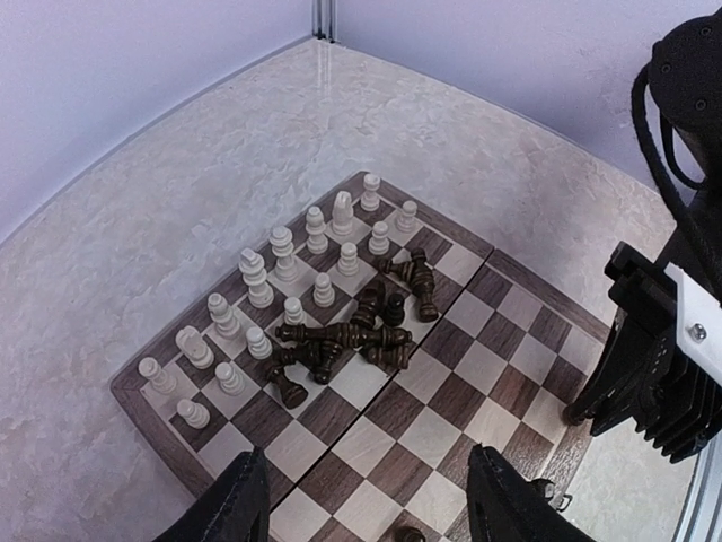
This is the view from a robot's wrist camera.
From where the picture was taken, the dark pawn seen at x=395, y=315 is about 11 inches away.
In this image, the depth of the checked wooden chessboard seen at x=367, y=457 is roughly 9 inches.
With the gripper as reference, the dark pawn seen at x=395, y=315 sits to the right.
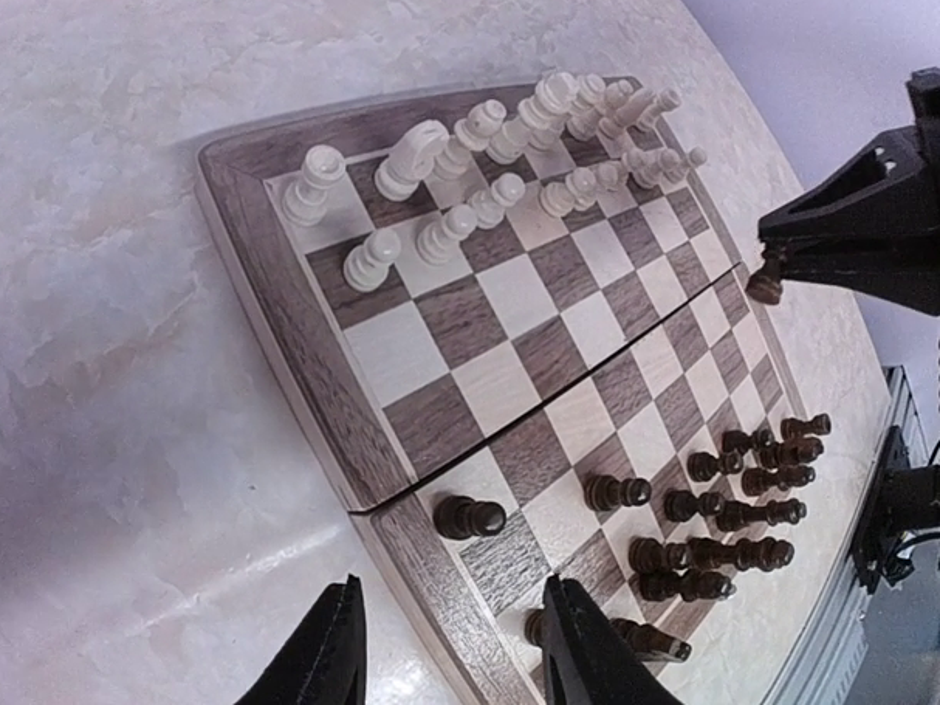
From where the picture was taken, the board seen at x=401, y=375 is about 8 inches away.
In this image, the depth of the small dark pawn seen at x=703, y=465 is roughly 9 inches.
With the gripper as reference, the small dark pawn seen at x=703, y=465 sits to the right.
